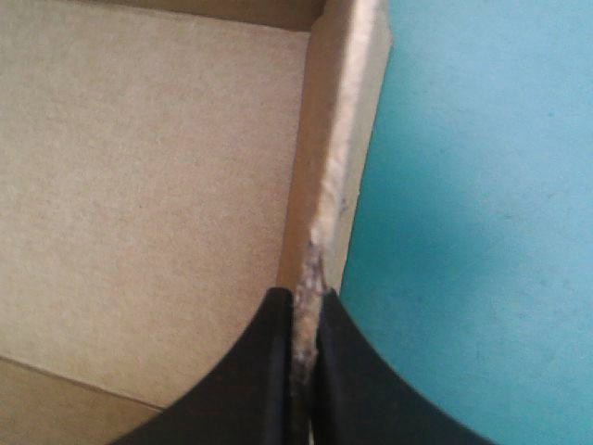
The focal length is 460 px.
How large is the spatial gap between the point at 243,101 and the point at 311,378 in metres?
0.124

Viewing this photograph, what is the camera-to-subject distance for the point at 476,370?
0.183 meters

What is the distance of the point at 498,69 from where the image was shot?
16.7 centimetres

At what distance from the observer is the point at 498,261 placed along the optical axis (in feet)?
0.575

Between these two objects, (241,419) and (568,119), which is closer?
(241,419)

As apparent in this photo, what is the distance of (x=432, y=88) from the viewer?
17.3 cm

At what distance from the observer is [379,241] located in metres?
0.186

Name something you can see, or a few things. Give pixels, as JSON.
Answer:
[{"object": "box floor", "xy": [139, 184]}]

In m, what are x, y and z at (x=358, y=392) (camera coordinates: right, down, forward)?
(0.010, 0.030, 0.073)

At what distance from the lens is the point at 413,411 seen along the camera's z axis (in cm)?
6.8

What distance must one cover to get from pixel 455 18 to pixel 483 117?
3.7cm

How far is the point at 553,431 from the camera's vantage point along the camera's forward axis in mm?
178

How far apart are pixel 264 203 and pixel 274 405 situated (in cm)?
12.8

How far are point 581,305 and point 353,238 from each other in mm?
86

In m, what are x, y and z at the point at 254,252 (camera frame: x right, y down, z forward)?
(-0.018, 0.022, 0.198)

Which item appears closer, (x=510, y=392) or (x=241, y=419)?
(x=241, y=419)

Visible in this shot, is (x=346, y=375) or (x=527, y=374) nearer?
(x=346, y=375)

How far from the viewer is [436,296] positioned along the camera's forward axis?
18.3cm
